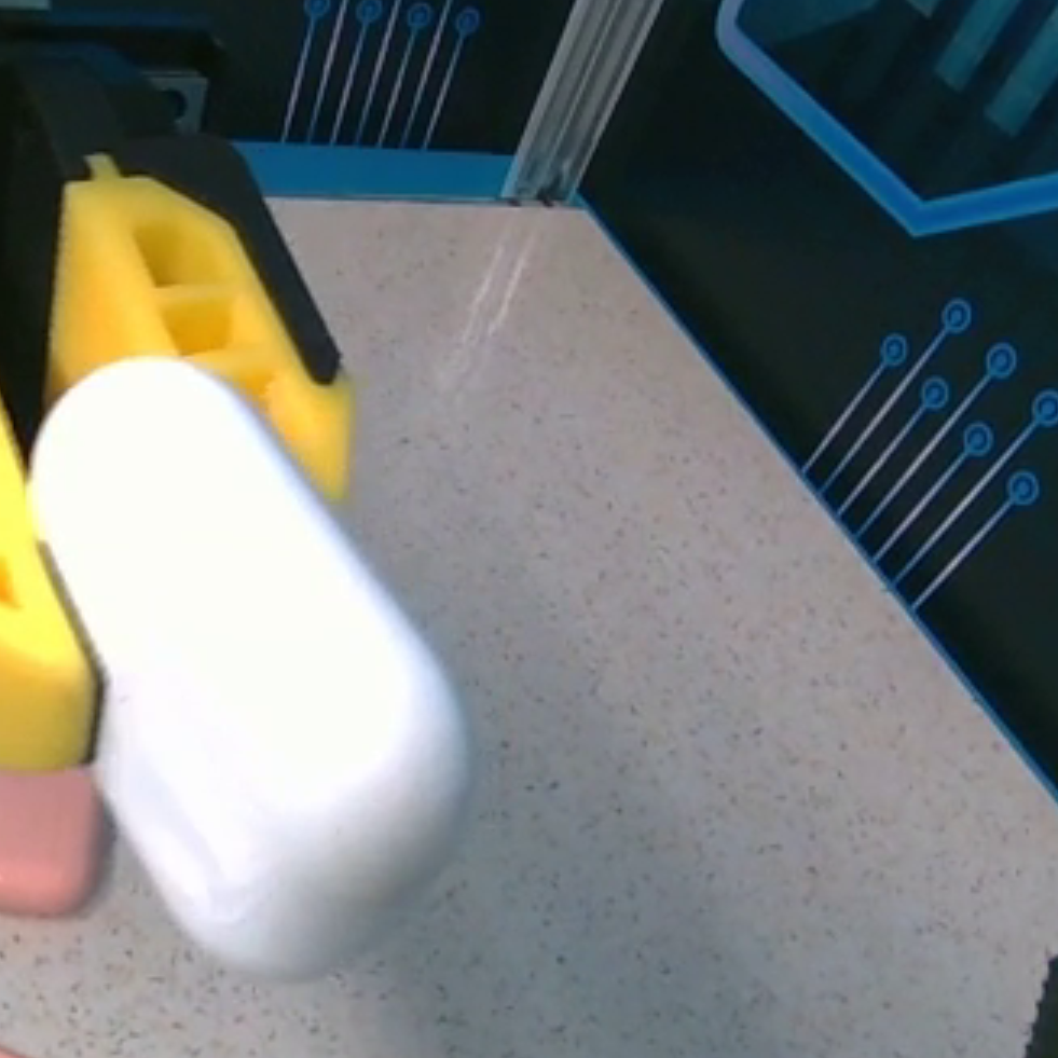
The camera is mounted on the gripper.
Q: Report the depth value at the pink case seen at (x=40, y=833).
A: 43.1cm
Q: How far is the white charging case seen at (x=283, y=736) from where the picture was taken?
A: 10.6cm
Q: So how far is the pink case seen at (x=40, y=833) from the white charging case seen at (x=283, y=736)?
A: 35.2cm
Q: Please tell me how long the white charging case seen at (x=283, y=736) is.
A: 5.9cm
